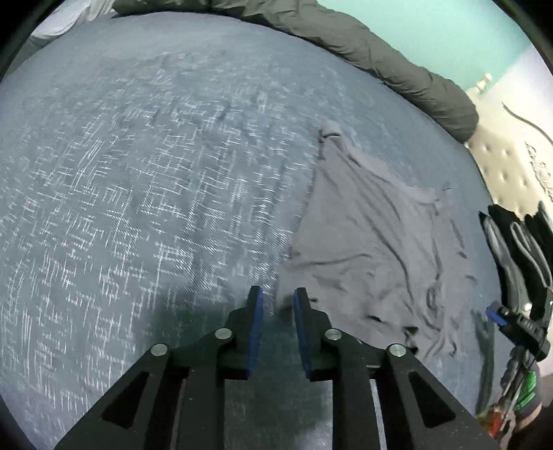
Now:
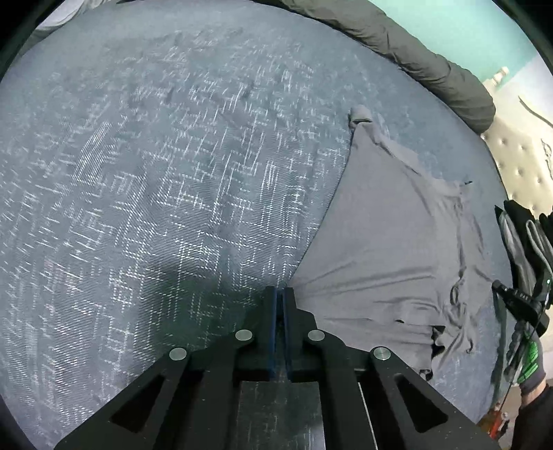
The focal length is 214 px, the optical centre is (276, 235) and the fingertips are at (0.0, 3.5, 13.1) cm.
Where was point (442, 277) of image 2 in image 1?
[416, 280]
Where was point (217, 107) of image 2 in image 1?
[195, 129]
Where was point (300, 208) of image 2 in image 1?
[266, 217]
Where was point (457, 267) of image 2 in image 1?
[432, 270]
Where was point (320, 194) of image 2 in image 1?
[287, 204]
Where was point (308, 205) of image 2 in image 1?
[274, 214]
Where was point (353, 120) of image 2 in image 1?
[323, 135]
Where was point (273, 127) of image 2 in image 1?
[245, 145]
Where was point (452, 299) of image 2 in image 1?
[429, 302]
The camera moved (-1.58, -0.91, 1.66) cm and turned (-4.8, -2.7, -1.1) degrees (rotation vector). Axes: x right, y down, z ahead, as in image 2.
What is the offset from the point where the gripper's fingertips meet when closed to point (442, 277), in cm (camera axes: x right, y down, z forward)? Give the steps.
In image 1: (416, 280)
Lens distortion: too large to triangulate
Depth: about 17.0 cm
Right of the camera: about 17.4 cm
Down from the camera: about 4.4 cm
From the fingertips = (right, down, depth) - fingertips = (17.4, 4.4, 17.0) - (0.0, 3.5, 13.1) = (17.4, 0.9, 3.9) cm
Between the fingers? no
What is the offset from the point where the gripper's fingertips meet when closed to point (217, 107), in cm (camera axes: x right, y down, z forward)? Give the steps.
In image 1: (195, 129)
Lens distortion: too large to triangulate
Depth: about 14.6 cm
Right of the camera: about -4.8 cm
Down from the camera: about -10.4 cm
From the fingertips = (right, down, depth) - fingertips = (-4.8, -10.4, 14.6) - (0.0, 3.5, 13.1) = (-4.8, -13.9, 1.5) cm
Between the fingers? no
